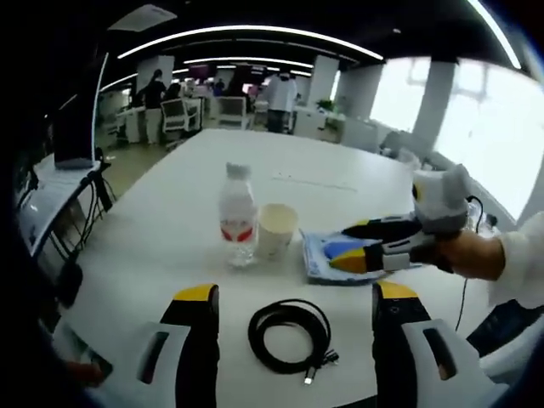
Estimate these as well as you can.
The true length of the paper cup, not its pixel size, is 9.4 cm.
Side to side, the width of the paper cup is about 5.1 cm.
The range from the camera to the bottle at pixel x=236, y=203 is 21.8 cm.
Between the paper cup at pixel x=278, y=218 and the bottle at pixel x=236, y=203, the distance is 8.8 cm.
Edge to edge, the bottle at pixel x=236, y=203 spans 4.9 cm.
